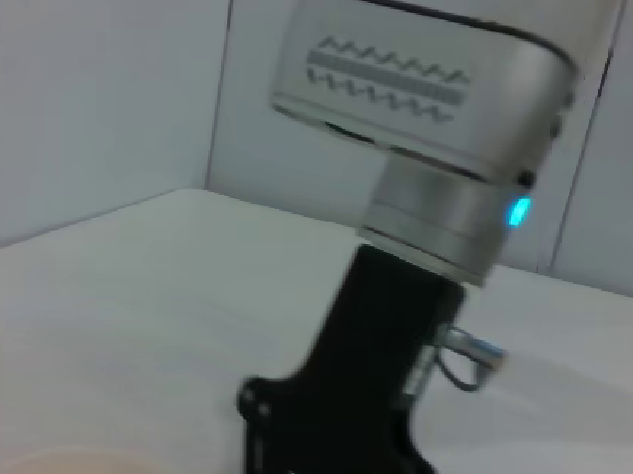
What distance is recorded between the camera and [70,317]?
593 mm

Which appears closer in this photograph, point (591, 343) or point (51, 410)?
point (51, 410)

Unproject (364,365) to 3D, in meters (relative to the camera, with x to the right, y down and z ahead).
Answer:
(0.018, 0.048, 0.326)

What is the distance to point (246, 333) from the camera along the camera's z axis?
0.62 meters

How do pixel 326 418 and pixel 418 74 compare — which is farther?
pixel 326 418

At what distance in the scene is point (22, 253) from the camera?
0.70 meters

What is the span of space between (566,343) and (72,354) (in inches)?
15.66

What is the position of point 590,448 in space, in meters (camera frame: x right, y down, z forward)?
(0.167, 0.130, 0.552)

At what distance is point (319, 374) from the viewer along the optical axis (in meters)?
0.34

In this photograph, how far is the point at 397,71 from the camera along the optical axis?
0.28 meters

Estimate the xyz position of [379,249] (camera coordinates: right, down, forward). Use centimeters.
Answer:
(2.3, 0.5, 32.1)

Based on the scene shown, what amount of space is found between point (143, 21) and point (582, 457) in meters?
0.54

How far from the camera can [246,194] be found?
1.02 metres

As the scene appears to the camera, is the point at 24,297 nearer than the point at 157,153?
Yes

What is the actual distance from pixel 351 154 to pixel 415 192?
658 millimetres

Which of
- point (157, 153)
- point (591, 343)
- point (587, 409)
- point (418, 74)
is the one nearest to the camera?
point (418, 74)

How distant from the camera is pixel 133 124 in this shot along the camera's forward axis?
0.85 metres

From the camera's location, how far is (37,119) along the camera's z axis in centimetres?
71.0

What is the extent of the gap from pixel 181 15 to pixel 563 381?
1.674ft

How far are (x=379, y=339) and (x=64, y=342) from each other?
11.78 inches

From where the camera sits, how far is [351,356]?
0.33 metres

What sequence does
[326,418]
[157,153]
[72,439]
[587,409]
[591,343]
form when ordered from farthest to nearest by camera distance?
[157,153] → [591,343] → [587,409] → [72,439] → [326,418]
